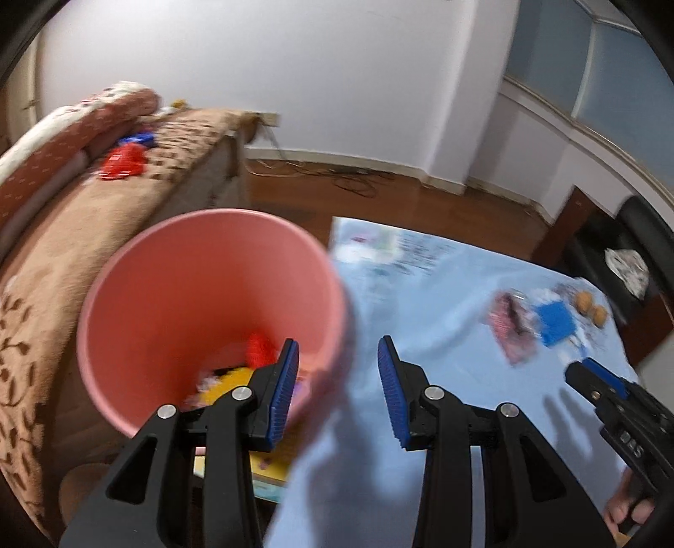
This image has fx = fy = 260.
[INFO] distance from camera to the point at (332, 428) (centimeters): 15.2
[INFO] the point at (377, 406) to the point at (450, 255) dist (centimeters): 20.7
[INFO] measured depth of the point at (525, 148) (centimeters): 146.9
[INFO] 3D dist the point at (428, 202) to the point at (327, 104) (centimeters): 85.4
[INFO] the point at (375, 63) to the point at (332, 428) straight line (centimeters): 164.4
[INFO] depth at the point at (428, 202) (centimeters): 146.4
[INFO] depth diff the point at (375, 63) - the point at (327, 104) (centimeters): -20.4
